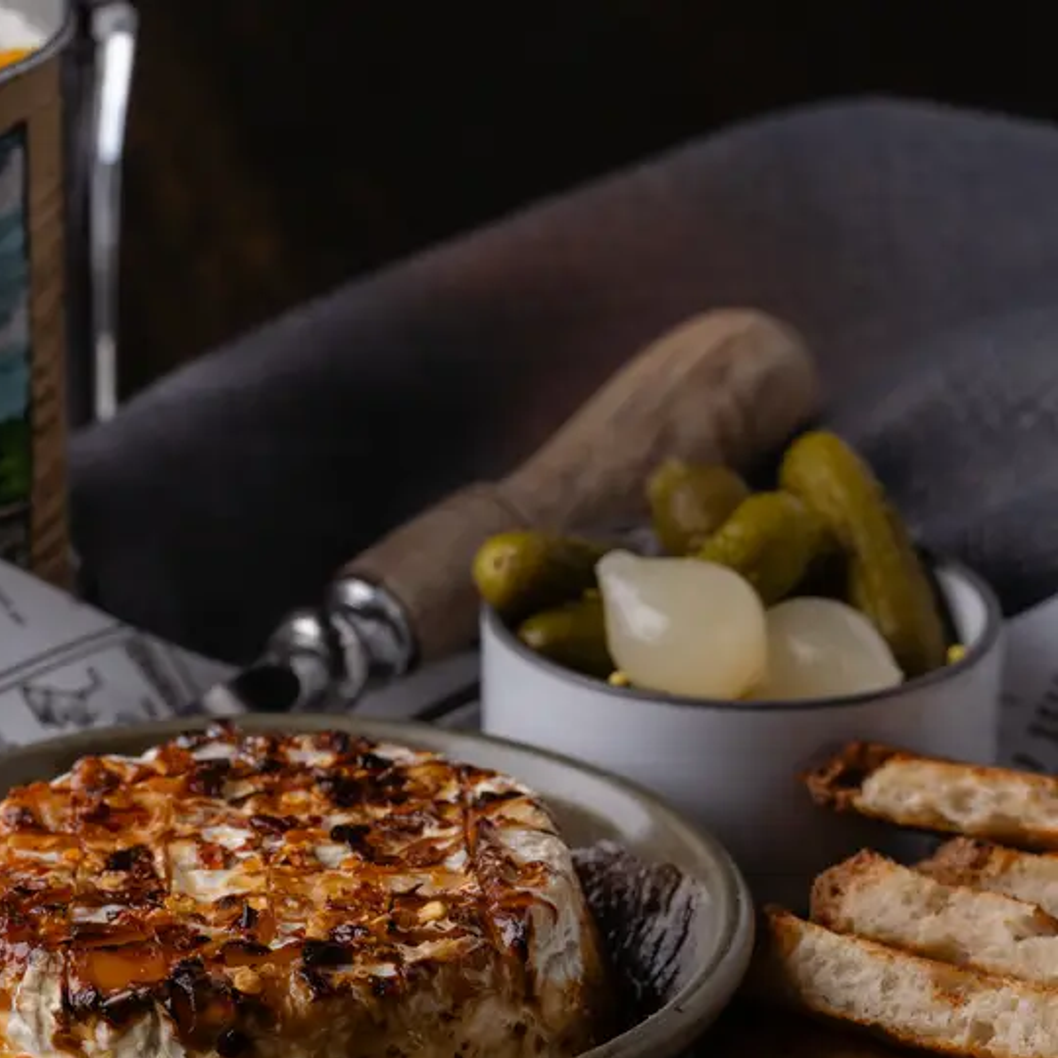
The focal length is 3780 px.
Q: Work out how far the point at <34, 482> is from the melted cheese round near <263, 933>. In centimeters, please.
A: 14.8 centimetres
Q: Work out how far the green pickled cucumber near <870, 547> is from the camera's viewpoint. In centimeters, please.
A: 62.4 centimetres
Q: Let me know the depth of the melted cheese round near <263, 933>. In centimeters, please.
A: 51.6 centimetres
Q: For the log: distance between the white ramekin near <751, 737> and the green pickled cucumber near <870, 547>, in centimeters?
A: 5.4 centimetres
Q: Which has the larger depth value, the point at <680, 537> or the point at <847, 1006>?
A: the point at <680, 537>
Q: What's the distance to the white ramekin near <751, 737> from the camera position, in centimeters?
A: 58.7 centimetres
